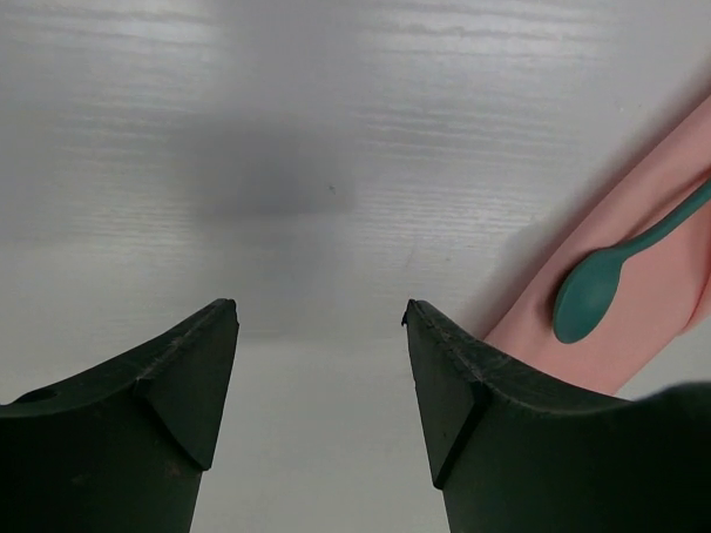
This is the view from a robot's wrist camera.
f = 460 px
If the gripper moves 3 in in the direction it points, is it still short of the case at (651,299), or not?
no
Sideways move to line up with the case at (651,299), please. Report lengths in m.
0.157 right
